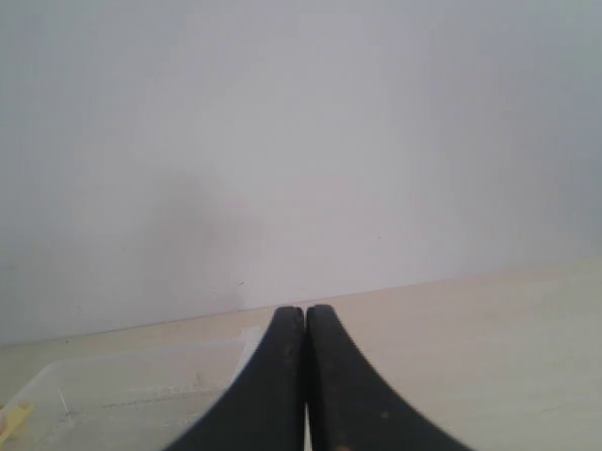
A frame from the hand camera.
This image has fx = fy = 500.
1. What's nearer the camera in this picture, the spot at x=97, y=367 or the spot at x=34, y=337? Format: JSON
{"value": "spot at x=97, y=367"}
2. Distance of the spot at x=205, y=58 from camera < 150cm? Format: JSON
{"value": true}
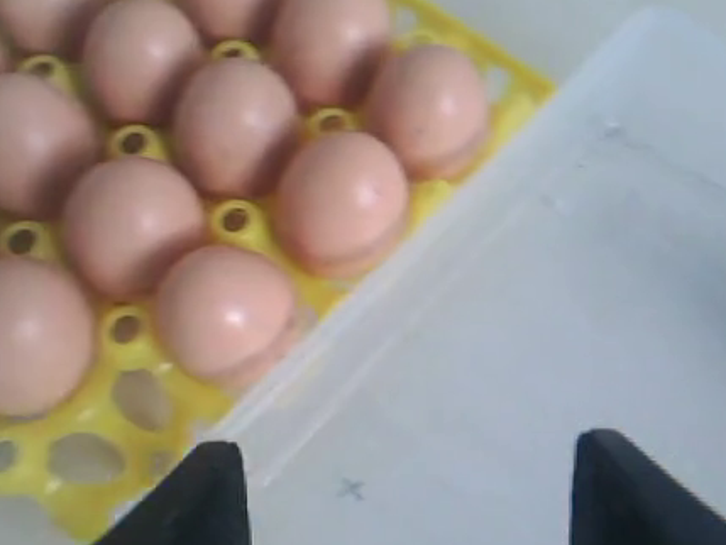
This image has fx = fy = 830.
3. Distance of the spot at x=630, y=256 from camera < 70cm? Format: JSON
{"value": true}
